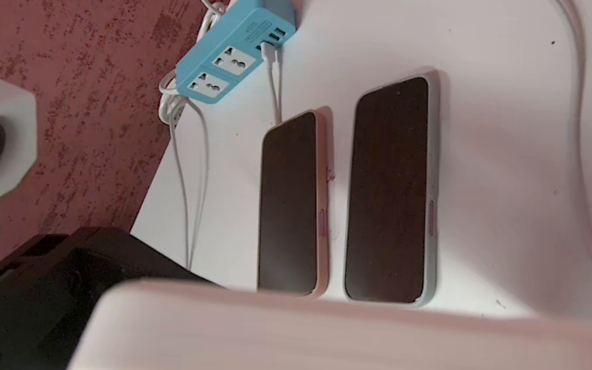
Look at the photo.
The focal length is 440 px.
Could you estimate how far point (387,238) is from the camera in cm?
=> 29.8 centimetres
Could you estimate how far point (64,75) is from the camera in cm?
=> 61.0 centimetres
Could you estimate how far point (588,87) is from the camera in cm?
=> 21.9 centimetres
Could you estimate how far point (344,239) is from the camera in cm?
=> 34.4 centimetres
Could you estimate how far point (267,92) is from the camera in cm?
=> 47.4 centimetres
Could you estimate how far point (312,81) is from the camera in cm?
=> 41.9 centimetres
